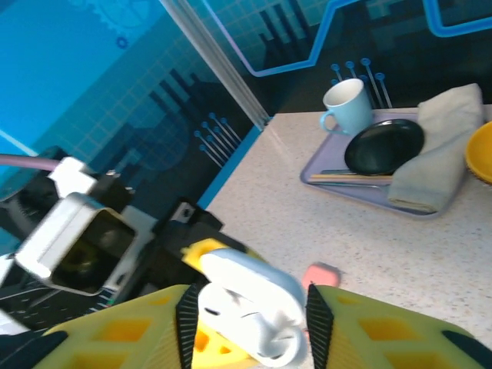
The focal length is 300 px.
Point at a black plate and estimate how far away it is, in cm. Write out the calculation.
Location: (390, 142)
Endpoints: (352, 170), (416, 123)
Span in the image = sqrt((416 - 352)^2 + (170 - 123)^2) = 79 px
True span: about 14.5 cm
Distance from the camera = focal length * true span / span in the image = 300 * 14.5 / 79 = 55.1 cm
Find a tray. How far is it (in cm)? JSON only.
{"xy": [328, 157], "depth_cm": 67.8}
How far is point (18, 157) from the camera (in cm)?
18.1
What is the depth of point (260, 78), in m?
0.854
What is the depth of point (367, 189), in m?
0.561
